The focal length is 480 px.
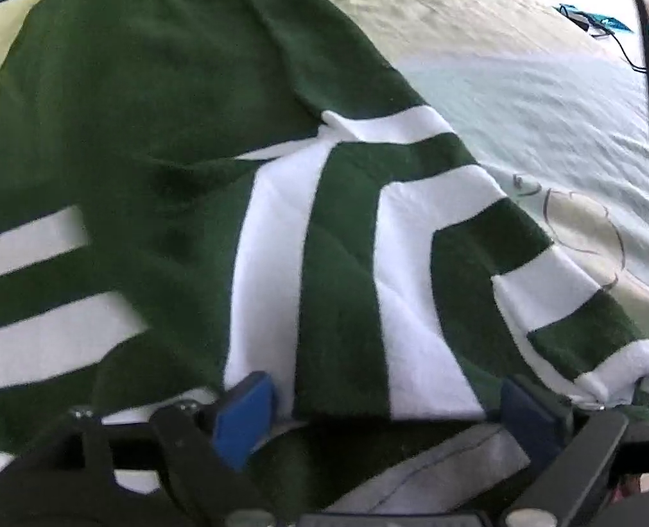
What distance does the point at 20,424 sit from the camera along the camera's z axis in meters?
0.150

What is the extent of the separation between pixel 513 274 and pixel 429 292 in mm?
42

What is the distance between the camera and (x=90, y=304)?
0.188 m

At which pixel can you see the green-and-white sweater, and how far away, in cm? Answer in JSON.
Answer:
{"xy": [174, 142], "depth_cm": 25.4}

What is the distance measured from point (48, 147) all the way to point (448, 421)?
0.857 ft

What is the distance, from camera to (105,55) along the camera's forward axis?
1.027ft

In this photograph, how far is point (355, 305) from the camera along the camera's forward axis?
190 mm

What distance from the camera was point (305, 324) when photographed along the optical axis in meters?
0.183

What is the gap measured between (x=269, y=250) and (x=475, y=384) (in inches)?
3.86

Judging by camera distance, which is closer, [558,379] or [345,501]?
[345,501]

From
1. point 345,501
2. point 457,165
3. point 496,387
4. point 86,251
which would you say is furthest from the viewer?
point 457,165

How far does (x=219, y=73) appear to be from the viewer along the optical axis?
295mm

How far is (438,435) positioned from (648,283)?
16.2 centimetres

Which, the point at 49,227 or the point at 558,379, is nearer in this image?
the point at 558,379

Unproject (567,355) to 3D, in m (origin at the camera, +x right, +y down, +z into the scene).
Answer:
(0.101, 0.039, 0.181)

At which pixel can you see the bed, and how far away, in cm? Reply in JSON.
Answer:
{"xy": [604, 110], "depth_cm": 33.8}

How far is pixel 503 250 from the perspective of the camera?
0.212 m

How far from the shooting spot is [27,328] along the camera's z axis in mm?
179

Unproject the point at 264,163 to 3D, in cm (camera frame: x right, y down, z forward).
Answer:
(-3.0, -4.9, 23.4)
